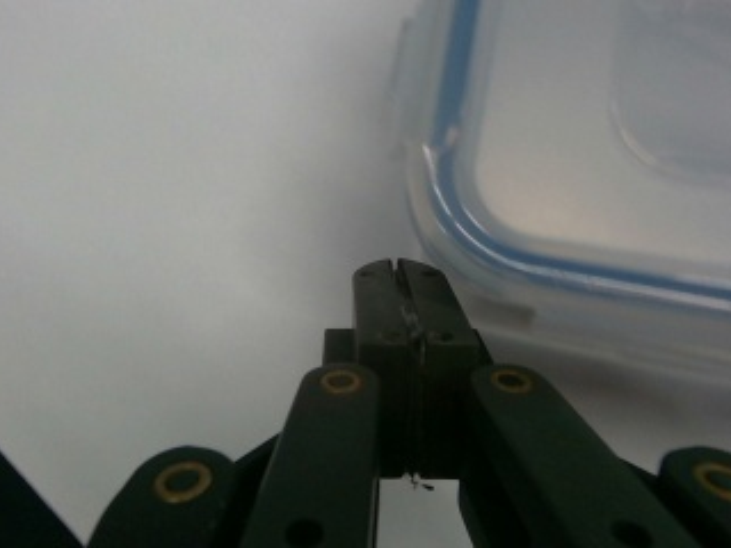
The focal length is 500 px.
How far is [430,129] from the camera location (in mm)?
149

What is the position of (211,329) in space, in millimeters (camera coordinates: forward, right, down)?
(142, -44, 16)

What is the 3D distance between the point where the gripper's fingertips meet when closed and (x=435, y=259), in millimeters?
33

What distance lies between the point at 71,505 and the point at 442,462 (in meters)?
0.112

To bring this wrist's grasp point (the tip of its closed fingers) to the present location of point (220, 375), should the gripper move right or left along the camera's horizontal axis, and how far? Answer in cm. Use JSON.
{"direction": "left", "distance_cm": 4.7}

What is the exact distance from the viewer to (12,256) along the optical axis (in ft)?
0.494

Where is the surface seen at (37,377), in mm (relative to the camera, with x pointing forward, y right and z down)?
(141, -95, 30)

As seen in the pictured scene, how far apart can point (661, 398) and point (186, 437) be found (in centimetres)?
12.8

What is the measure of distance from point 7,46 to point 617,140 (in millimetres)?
203

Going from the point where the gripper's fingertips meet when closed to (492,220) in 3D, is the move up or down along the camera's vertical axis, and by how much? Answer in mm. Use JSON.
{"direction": "up", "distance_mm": 22}

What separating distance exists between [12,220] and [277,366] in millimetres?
98

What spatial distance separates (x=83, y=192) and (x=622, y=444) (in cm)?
17.2

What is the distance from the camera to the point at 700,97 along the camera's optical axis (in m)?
0.150

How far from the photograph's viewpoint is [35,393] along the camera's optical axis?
0.460ft

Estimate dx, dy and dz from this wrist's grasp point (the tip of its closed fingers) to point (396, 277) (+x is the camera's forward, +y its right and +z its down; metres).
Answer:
(0.001, 0.001, -0.006)

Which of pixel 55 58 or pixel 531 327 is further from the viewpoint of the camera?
pixel 55 58

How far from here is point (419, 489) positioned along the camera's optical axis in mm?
127

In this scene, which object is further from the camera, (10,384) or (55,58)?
(55,58)

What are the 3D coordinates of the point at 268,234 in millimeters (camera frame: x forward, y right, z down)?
(148, -29, -12)

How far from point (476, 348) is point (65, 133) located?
0.153m

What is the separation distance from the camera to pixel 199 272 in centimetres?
14.6

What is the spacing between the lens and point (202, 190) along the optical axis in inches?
5.98

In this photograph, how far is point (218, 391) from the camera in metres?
0.138

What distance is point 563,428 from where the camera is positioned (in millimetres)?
61
